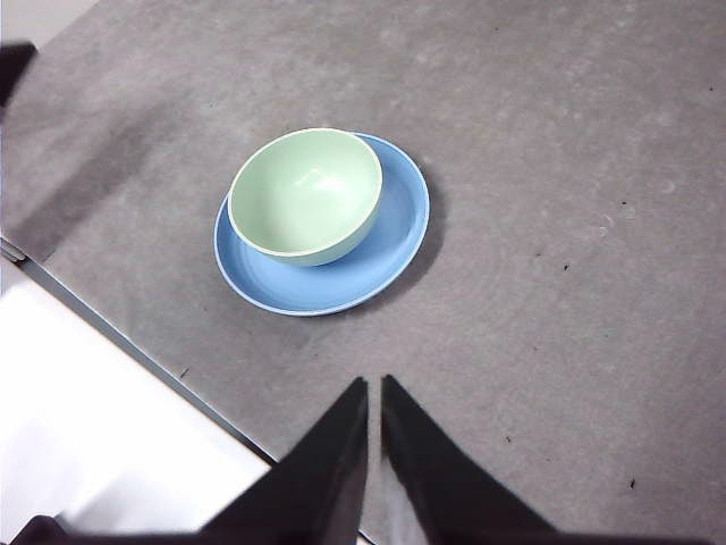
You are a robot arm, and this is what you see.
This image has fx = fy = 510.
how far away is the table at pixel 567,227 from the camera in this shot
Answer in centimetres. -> 43 cm
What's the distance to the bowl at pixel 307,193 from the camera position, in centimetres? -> 49 cm
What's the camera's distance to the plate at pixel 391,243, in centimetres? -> 45 cm
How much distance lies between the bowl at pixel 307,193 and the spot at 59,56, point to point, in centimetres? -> 48 cm
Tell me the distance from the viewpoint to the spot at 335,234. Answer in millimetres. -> 467 mm
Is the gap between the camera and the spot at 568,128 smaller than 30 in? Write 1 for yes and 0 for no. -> 1
